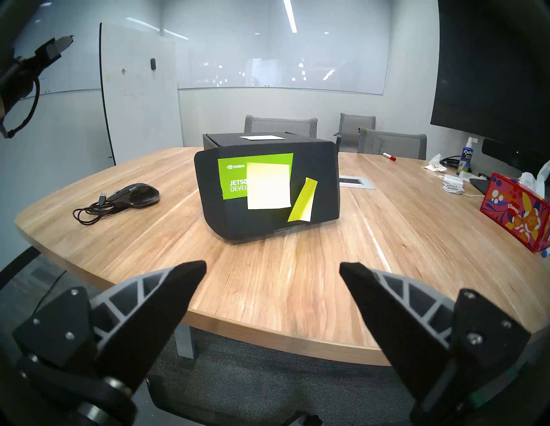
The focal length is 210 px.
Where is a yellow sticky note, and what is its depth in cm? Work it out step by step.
Pixel: (268, 181)
Endpoints: (267, 163), (269, 208)
Span in the image = sqrt((269 - 267)^2 + (208 - 163)^2) = 45 px
Real span ≈ 7.5 cm
Depth = focal length * real span / span in the image = 210 * 7.5 / 45 = 35.0 cm
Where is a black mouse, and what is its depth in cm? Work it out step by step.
Pixel: (138, 195)
Endpoints: (110, 196), (159, 195)
Span in the image = sqrt((159 - 110)^2 + (196 - 195)^2) = 49 px
Real span ≈ 11.1 cm
Depth = focal length * real span / span in the image = 210 * 11.1 / 49 = 47.6 cm
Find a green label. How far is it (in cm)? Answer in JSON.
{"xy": [232, 167], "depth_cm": 32.5}
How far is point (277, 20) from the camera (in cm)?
226.2
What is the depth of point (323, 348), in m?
0.207
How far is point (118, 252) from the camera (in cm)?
32.0
